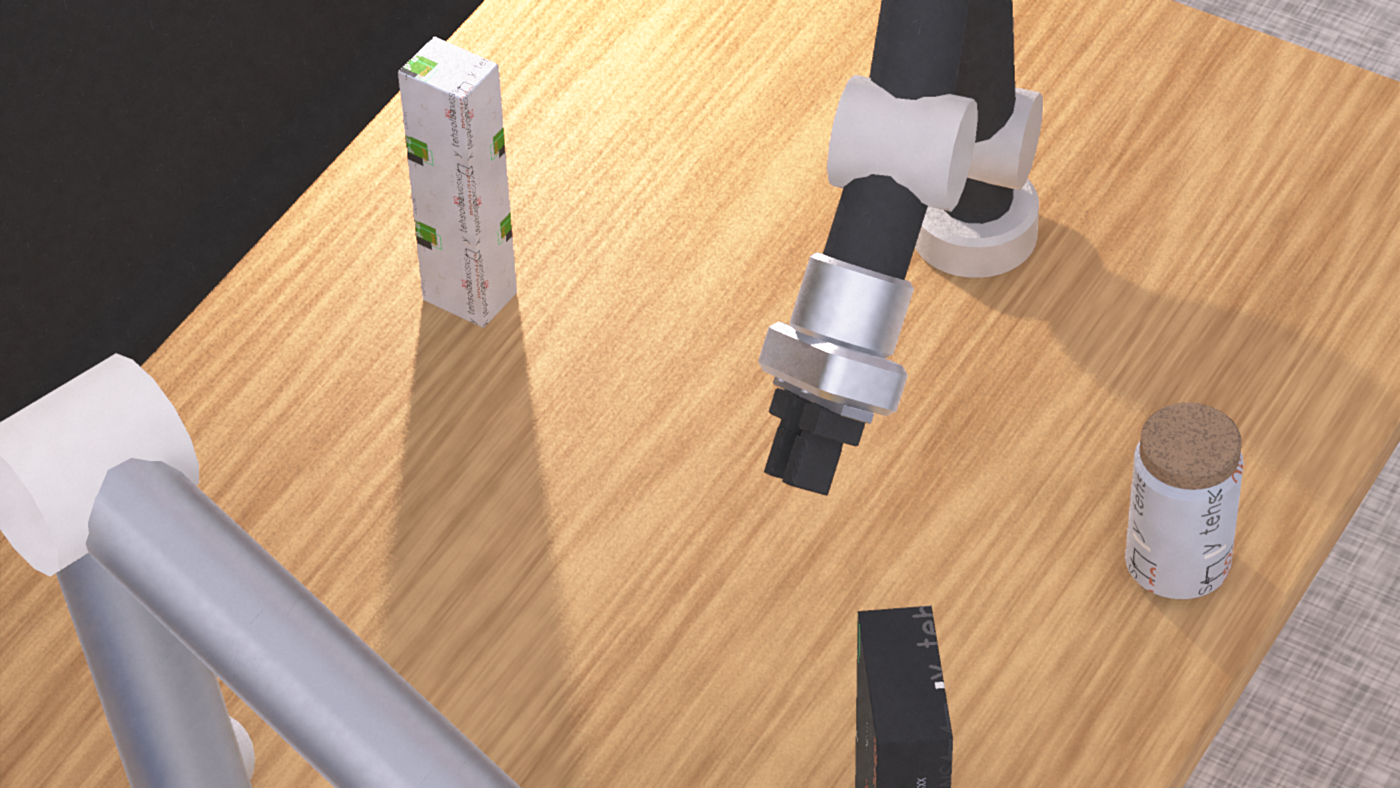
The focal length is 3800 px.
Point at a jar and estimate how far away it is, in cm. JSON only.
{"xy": [1184, 501], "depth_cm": 214.9}
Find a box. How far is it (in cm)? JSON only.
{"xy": [458, 180], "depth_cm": 229.4}
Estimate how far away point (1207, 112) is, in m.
2.501
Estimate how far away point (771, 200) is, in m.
2.454
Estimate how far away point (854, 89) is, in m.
2.031
